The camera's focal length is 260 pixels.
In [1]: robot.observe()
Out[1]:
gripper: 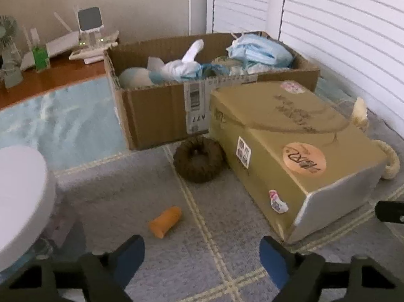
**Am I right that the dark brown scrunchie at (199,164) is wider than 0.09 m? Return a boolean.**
false

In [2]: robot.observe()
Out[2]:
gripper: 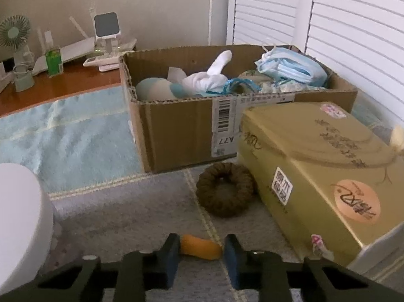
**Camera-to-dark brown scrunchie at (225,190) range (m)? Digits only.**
0.195

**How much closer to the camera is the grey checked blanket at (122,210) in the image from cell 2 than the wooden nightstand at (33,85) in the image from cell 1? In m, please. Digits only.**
0.320

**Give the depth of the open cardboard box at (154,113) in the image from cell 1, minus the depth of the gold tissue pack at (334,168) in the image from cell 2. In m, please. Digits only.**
0.087

